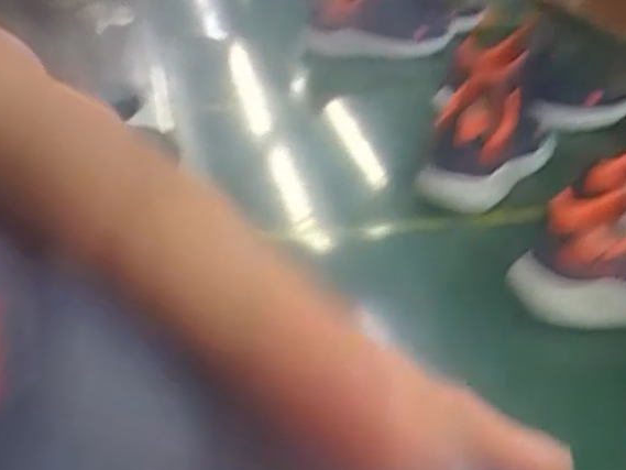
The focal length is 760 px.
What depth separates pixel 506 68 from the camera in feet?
3.220

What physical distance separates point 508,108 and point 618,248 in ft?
0.729

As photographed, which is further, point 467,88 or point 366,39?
point 366,39

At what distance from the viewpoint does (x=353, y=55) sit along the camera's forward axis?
1.374 metres

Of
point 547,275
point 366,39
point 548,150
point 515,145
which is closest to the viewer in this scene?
point 547,275

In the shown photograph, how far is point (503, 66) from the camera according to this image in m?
0.989

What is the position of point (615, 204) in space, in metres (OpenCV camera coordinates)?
(0.256, -0.026, 0.638)

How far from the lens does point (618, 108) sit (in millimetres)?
991

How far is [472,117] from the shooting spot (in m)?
0.772

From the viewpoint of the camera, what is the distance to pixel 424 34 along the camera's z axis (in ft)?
4.329

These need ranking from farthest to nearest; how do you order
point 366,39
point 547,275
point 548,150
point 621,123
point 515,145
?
point 366,39 → point 621,123 → point 548,150 → point 515,145 → point 547,275

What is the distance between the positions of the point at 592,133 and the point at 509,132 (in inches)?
9.63

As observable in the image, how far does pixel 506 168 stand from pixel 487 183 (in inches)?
0.96

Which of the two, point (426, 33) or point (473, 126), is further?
point (426, 33)

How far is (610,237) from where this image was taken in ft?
2.037

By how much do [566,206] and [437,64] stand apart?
2.476 feet

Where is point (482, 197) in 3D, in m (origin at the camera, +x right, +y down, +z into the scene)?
(0.182, -0.040, 0.810)

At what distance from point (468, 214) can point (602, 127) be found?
0.948ft

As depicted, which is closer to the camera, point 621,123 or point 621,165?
point 621,165

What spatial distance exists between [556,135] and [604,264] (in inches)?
13.72

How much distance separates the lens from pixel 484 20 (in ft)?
4.487

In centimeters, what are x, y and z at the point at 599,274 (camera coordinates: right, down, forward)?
(23.3, 3.2, 61.4)

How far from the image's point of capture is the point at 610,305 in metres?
0.607
